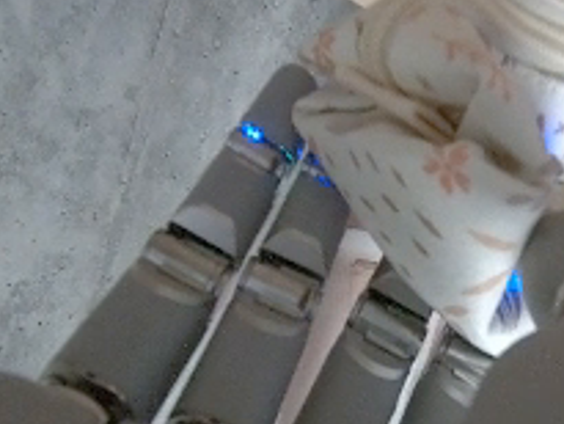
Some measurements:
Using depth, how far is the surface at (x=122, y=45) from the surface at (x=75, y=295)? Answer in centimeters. 18.6 cm
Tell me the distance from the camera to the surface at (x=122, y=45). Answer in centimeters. 52.0 cm
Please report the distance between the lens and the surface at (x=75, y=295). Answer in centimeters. 54.3 cm
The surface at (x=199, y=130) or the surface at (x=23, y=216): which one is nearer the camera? the surface at (x=23, y=216)
